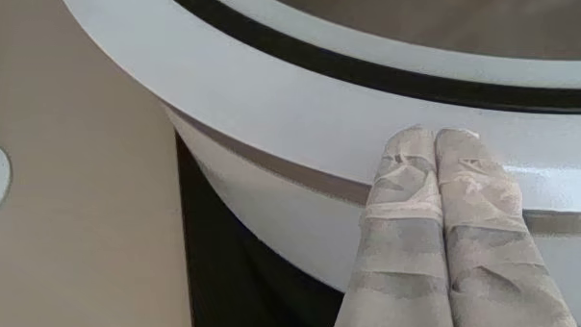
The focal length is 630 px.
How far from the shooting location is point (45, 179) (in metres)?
0.326

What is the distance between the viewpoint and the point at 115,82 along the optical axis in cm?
35.0

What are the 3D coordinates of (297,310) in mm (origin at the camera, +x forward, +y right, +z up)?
(264, 4, -61)

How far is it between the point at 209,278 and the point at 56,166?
0.342 feet

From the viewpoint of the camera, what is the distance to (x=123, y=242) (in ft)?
0.977

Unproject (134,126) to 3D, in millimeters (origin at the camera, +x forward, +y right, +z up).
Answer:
(332, -77, 18)

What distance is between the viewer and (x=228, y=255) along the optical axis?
11.14 inches

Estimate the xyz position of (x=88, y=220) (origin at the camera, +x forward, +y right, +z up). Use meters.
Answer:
(0.308, -0.092, -0.027)

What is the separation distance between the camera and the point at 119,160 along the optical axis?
323 mm

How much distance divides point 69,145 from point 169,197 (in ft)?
0.213

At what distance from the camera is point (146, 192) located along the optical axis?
0.310 m

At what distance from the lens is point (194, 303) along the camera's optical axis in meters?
0.274

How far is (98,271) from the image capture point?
29.2cm

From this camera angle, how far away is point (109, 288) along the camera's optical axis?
287mm
